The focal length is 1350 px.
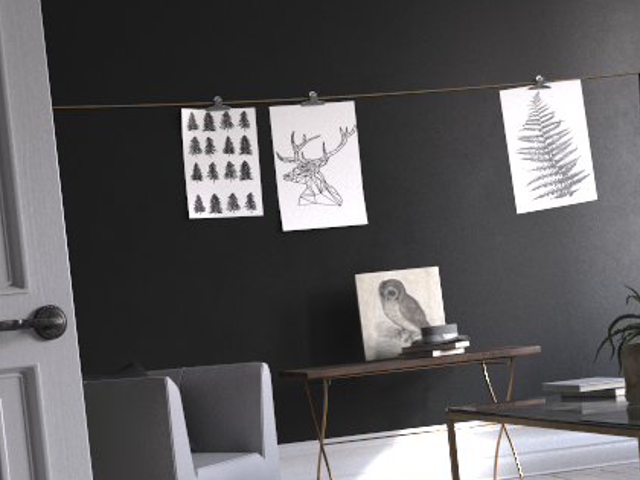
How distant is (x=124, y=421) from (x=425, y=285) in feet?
8.39

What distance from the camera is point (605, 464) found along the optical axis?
7400 mm

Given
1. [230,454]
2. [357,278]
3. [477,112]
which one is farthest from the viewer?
[477,112]

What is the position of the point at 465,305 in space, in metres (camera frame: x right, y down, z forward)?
(0.77, 0.35, 7.31)

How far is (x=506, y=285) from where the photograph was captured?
24.2 feet

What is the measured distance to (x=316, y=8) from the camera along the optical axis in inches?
285

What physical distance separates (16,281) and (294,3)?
14.5ft

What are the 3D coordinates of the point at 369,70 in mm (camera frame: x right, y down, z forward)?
(250, -874, 7279)

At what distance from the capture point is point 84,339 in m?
6.75

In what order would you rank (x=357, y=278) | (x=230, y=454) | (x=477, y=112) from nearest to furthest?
(x=230, y=454) → (x=357, y=278) → (x=477, y=112)

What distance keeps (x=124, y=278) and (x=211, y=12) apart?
4.70 ft

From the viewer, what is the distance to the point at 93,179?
6839 millimetres

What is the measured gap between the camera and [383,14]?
7327 mm

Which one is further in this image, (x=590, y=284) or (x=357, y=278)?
(x=590, y=284)

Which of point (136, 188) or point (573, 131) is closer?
point (136, 188)

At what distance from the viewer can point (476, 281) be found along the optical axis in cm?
734

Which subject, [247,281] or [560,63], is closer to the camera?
[247,281]

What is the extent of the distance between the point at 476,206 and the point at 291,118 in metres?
1.10

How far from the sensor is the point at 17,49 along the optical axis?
10.0ft

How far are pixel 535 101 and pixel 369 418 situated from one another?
1921 millimetres

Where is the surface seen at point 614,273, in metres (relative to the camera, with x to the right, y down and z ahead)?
(1.59, 0.19, 7.55)

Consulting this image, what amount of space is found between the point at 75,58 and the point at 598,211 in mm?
2911

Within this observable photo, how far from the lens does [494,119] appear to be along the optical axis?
7.44 meters
